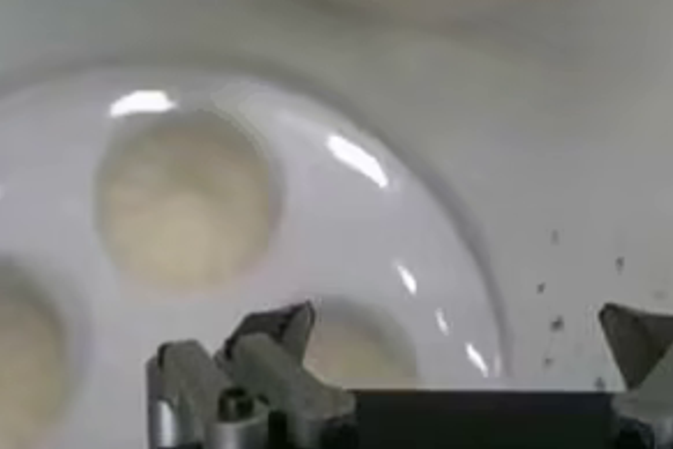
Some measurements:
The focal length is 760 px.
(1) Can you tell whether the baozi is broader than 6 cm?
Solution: yes
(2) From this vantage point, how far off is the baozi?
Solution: 36.4 cm
